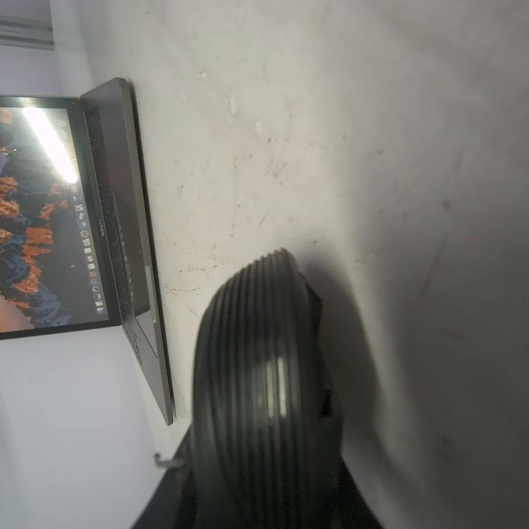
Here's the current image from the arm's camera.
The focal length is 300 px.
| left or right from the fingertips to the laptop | left |
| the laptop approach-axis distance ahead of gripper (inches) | 12.3 |
